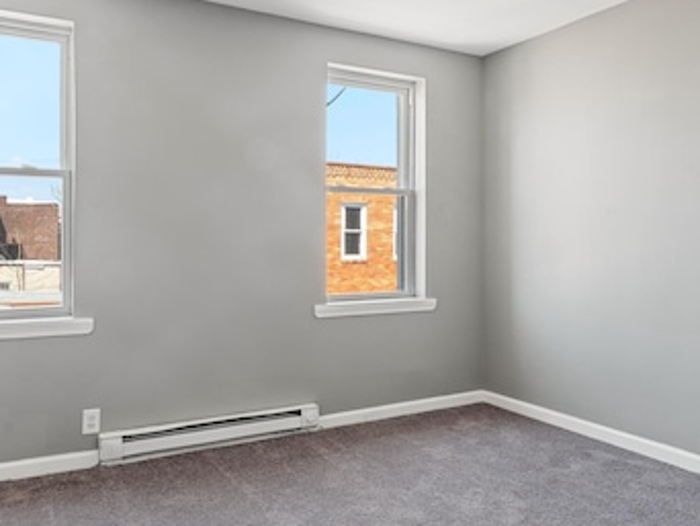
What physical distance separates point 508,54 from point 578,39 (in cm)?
57

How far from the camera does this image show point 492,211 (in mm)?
4489

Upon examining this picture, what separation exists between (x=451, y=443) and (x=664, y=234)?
1622mm

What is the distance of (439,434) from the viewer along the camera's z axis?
3749 mm

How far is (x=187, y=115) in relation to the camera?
330 cm

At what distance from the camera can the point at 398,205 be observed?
4.31 m

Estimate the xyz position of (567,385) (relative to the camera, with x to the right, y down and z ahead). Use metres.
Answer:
(1.34, 0.77, 3.96)

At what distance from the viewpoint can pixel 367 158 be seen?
4138 millimetres

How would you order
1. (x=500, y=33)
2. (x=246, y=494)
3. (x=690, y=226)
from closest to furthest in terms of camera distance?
(x=246, y=494) → (x=690, y=226) → (x=500, y=33)

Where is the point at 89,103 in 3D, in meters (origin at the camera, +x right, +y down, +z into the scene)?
(-1.34, -0.82, 3.02)

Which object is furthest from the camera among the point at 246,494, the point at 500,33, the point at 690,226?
the point at 500,33

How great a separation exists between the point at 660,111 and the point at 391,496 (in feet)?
8.05

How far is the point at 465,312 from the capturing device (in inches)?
176

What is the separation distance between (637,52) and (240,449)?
10.2 feet

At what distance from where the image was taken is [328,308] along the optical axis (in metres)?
3.81

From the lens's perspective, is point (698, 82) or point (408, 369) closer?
point (698, 82)

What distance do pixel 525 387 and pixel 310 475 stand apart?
184 centimetres

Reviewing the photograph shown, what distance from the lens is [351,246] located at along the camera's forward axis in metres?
4.06

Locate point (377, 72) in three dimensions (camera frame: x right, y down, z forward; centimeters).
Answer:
(17, -125, 407)

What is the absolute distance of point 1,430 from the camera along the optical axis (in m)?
2.81

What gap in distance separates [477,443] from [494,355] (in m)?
0.99

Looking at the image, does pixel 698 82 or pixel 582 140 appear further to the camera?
pixel 582 140
